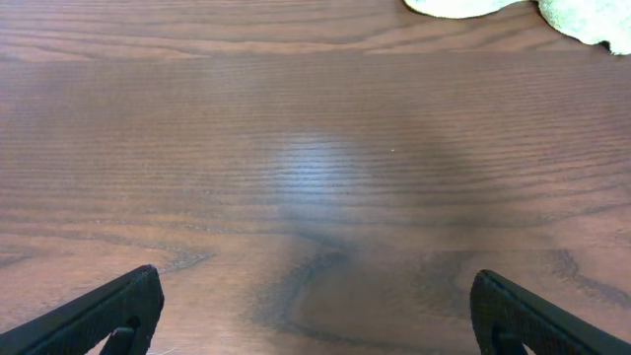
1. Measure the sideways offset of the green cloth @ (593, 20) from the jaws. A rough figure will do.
Seen from the wrist camera, the green cloth is offset from the fingertips by 24 cm to the right.
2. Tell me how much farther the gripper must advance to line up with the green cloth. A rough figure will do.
The approach-axis offset between the TCP and the green cloth is 23 cm.
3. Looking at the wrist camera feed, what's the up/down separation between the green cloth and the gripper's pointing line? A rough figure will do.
In the wrist camera image, the vertical offset of the green cloth from the gripper's pointing line is 8 cm up.
